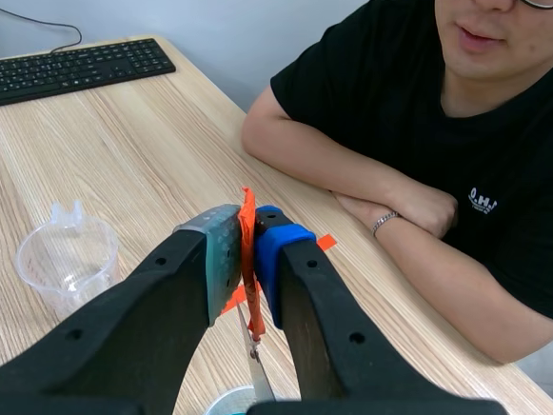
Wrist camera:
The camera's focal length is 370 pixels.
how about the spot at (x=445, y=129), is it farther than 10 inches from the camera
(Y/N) Y.
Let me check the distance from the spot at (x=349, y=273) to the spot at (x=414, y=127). About 8.8 inches, straight-line.
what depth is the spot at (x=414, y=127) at Roughly 20.1 inches from the viewpoint.
